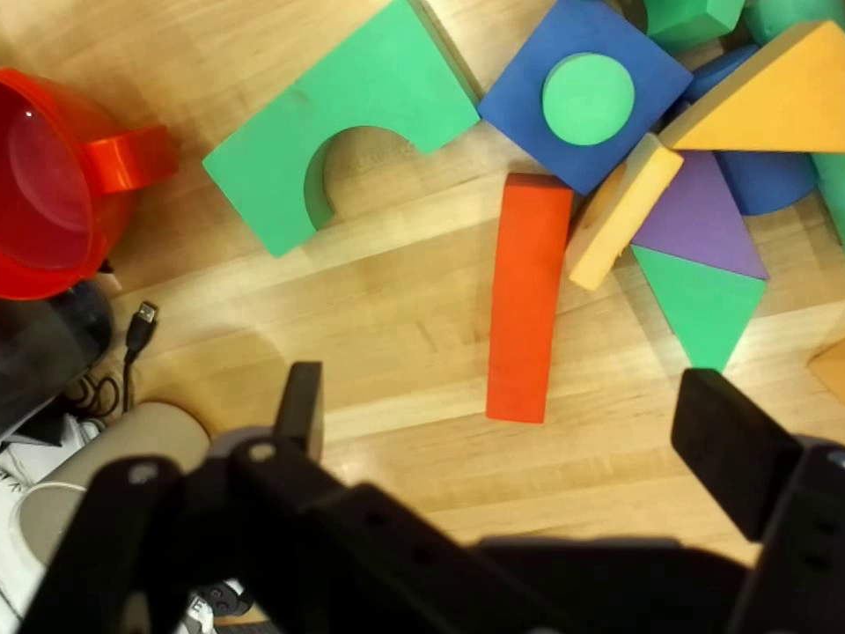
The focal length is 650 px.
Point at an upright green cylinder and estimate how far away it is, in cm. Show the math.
Position in the image: (588, 99)
Endpoints: (541, 99), (634, 99)
Size in pixels = 634 - 541 = 93 px
Actual size ≈ 3.9 cm
Depth = focal length × actual size / size in pixels = 650 × 3.9 / 93 = 27.3 cm
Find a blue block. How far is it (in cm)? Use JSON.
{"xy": [515, 101], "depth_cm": 33.3}
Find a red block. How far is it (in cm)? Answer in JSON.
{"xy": [528, 300], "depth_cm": 37.7}
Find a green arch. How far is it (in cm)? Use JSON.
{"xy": [329, 101], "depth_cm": 35.5}
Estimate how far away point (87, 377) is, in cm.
52.3
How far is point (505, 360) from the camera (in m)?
0.40
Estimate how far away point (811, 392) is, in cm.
39.8
